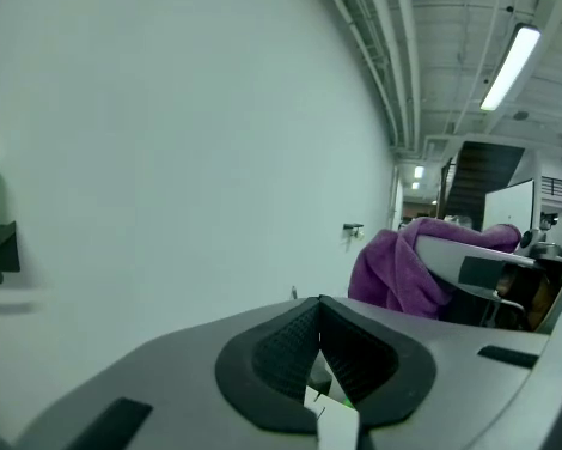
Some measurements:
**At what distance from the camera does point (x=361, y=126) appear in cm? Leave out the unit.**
135.9

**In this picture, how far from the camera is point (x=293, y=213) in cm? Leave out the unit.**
85.2

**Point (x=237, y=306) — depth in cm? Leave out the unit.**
69.1

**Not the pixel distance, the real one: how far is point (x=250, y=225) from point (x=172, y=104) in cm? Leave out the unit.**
44.3

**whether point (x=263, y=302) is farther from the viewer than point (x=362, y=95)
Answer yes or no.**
No

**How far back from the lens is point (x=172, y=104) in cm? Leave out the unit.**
37.1

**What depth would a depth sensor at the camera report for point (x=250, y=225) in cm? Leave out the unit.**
66.2

